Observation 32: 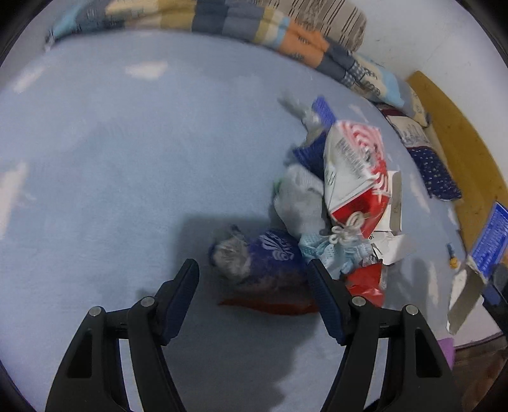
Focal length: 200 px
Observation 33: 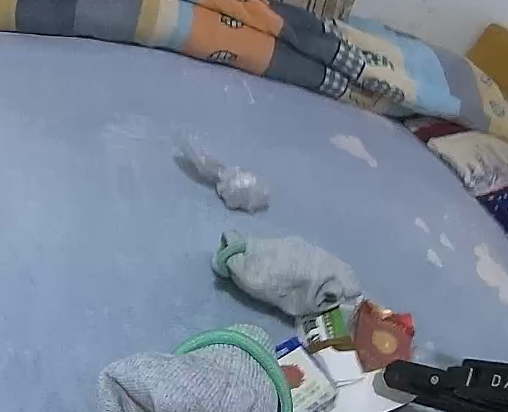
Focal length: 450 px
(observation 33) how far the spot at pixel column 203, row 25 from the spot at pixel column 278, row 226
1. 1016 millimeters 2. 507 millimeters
2

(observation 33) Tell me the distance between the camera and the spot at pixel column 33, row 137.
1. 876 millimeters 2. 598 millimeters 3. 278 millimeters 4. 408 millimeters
4

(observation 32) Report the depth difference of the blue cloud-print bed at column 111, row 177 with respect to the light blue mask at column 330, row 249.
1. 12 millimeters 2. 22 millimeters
2

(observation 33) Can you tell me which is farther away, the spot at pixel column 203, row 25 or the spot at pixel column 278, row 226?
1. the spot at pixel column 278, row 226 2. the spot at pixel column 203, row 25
2

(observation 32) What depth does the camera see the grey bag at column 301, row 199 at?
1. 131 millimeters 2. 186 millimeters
1

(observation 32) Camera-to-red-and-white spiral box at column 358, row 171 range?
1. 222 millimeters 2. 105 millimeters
2

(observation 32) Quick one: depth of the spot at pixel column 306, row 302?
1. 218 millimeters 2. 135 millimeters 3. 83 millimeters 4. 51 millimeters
2

